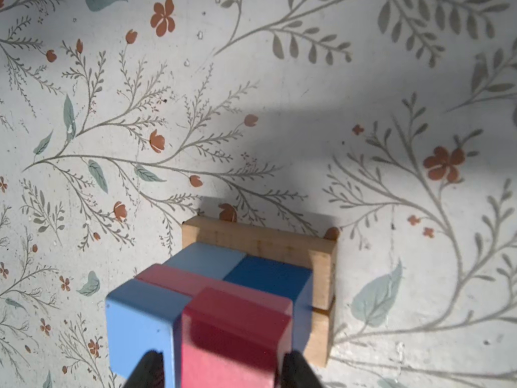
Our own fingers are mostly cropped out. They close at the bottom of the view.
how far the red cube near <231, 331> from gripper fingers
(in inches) 0.4 in.
